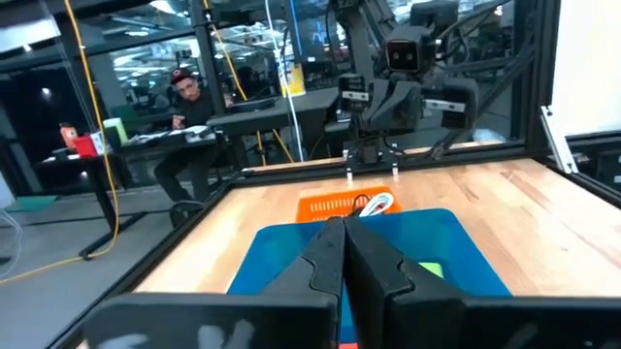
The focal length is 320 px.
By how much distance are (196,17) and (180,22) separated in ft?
9.364

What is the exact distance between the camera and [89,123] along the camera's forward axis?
355.6 centimetres

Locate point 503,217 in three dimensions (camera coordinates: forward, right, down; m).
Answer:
(0.482, 0.293, 0.061)

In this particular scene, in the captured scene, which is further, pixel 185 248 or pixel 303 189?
pixel 303 189

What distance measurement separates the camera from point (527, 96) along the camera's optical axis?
0.668 m

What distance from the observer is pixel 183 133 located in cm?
218.3

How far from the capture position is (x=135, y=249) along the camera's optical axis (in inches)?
99.88

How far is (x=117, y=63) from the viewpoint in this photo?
351.0 centimetres

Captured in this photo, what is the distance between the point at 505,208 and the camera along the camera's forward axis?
19.94 inches

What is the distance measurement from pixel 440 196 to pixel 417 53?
0.977ft

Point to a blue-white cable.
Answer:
(376, 204)

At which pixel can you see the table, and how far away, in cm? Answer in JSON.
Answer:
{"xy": [233, 223], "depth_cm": 62.4}

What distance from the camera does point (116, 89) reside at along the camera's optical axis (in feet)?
11.744

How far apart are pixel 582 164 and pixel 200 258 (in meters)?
0.822

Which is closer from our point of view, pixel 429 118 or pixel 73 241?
pixel 429 118

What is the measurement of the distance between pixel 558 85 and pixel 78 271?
9.726 ft

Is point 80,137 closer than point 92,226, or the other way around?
point 80,137

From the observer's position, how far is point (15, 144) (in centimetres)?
384.5

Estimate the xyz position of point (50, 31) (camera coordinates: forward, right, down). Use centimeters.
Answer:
(366.1, -308.9, -173.0)

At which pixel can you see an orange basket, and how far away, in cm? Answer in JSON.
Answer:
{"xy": [344, 206], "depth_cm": 54.8}
